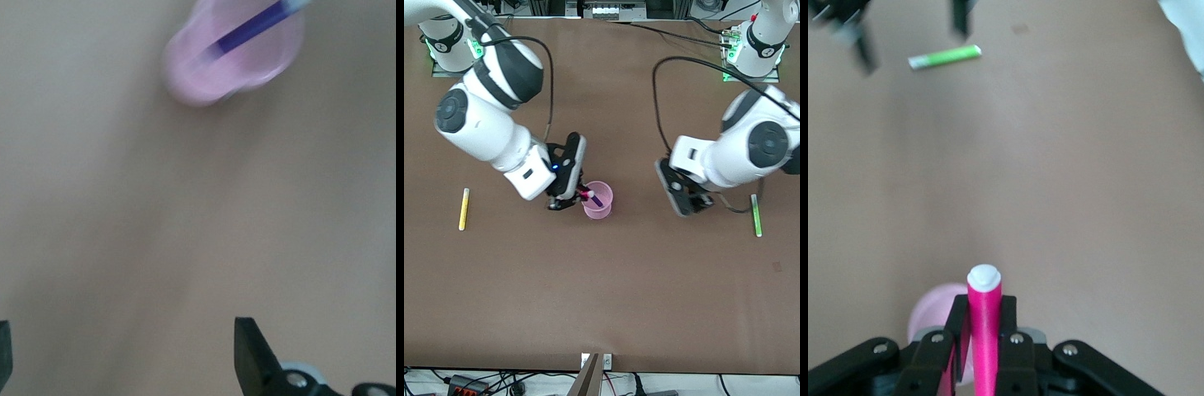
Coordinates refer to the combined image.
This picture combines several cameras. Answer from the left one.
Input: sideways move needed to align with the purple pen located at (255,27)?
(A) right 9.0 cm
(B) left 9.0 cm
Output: (A)
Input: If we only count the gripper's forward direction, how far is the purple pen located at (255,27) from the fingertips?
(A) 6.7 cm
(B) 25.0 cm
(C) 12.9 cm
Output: (C)
